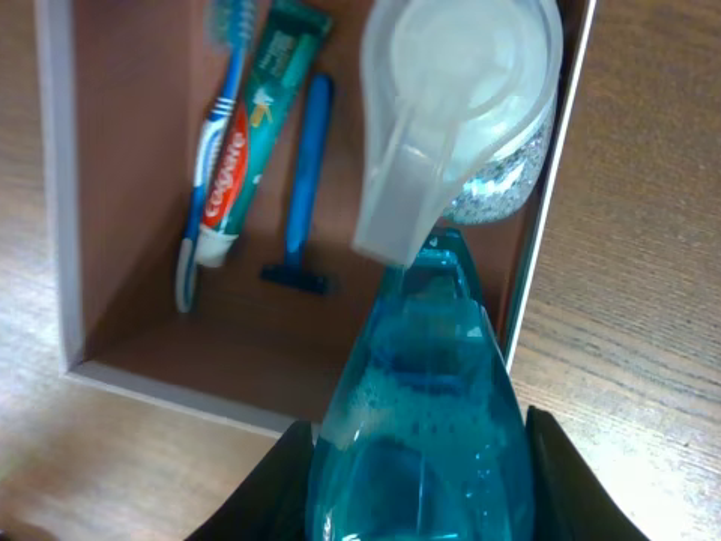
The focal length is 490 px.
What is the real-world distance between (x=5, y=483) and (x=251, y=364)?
292 mm

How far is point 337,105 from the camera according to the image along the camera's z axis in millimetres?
255

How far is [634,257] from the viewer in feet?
0.773

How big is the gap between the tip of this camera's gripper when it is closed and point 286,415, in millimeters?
133

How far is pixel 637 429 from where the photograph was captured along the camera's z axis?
25.7 centimetres

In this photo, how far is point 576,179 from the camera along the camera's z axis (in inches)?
9.22

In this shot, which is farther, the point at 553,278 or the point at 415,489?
the point at 553,278

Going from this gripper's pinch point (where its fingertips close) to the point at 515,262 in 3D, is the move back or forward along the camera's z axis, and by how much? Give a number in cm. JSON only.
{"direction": "forward", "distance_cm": 14.9}

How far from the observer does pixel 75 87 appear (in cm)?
20.0

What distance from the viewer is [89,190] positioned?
0.217m

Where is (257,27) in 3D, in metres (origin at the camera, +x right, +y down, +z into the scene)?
(-0.052, -0.125, 0.253)

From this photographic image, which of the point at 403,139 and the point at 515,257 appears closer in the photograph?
the point at 403,139

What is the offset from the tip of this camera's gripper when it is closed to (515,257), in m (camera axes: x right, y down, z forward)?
(0.074, -0.041, 0.150)

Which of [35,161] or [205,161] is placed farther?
[35,161]

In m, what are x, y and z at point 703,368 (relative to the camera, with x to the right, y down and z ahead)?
(0.178, 0.051, 0.240)

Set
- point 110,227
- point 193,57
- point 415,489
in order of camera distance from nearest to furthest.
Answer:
point 415,489 < point 110,227 < point 193,57

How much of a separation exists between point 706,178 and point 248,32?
237 millimetres

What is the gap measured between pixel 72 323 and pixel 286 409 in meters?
0.102

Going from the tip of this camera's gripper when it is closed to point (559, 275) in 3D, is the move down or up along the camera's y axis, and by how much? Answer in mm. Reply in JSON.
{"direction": "up", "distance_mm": 32}

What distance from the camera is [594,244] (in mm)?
239

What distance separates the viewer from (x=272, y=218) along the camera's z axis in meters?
0.281

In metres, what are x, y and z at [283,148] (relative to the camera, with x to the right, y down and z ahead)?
(-0.042, -0.067, 0.269)

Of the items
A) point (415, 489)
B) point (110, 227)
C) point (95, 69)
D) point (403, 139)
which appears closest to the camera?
point (415, 489)

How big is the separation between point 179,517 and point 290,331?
0.185 m

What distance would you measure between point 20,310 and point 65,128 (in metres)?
0.209

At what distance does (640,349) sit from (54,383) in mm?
386

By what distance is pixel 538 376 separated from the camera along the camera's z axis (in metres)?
0.265
